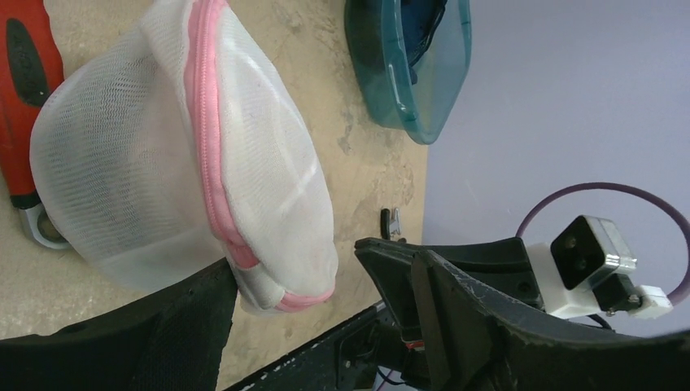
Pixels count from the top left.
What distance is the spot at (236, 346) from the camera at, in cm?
32.4 centimeters

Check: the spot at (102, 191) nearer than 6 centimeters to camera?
No

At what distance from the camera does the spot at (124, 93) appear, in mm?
127 millimeters

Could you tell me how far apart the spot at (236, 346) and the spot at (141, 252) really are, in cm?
20.5 centimeters

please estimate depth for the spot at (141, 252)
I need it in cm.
15.4 centimeters

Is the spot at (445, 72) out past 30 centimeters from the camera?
Yes

